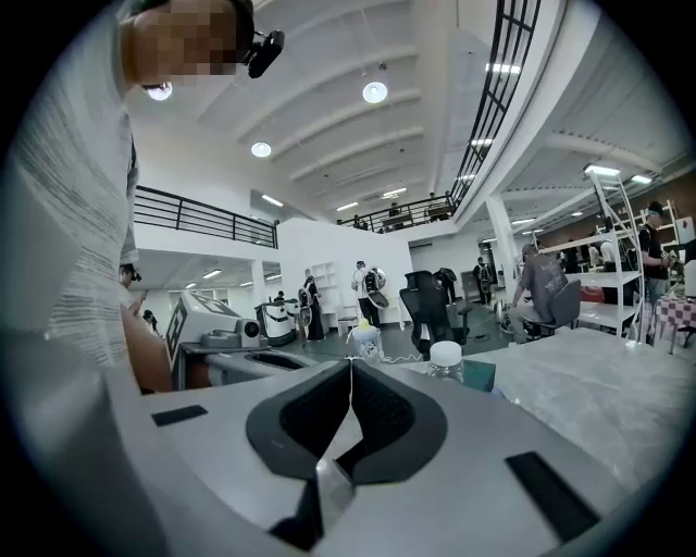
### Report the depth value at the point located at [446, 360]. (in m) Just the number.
0.27

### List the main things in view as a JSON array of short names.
["gripper jaws", "people", "office chairs", "bottle with white cap", "table", "white shelves", "ceiling lights", "black railings", "ladder"]

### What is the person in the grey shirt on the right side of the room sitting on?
A chair

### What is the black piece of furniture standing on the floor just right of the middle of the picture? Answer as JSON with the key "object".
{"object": "office chair"}

